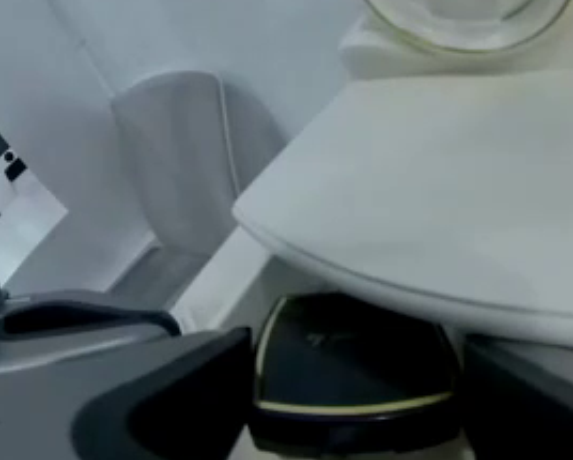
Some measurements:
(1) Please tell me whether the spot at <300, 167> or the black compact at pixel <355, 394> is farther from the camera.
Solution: The spot at <300, 167>.
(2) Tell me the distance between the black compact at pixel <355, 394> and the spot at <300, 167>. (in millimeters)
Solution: ~108 mm.
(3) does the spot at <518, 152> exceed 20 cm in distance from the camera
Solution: No.
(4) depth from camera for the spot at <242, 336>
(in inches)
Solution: ~4.4 in.
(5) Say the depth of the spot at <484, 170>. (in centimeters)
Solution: ~10.5 cm.
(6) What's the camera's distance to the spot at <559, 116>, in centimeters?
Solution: ~9.9 cm.
